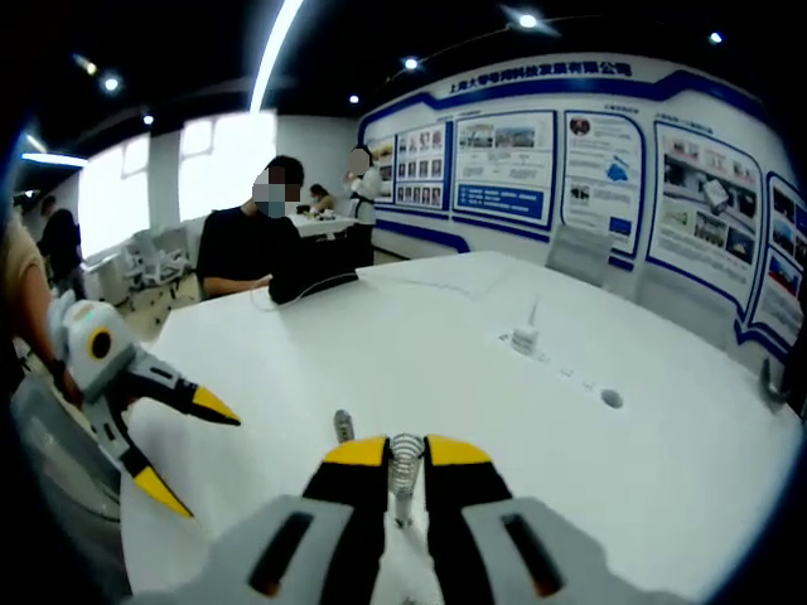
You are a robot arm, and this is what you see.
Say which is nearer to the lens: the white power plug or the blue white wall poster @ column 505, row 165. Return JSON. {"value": "white power plug"}
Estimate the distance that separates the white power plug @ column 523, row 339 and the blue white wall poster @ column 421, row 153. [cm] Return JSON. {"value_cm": 321.6}
